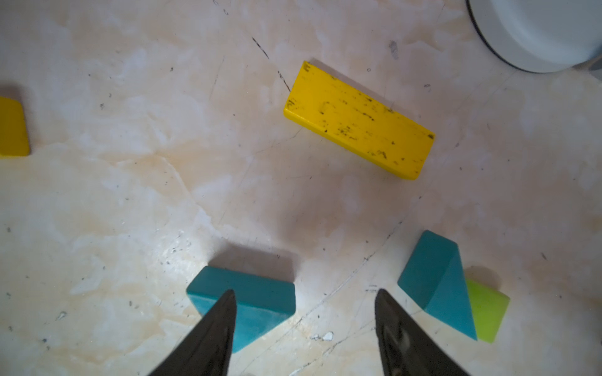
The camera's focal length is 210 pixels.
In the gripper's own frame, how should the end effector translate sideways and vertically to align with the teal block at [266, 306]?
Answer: Move the gripper 2.0 centimetres left and 2.2 centimetres down.
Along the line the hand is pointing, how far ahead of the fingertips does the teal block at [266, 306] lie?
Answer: Estimated 1.6 centimetres.
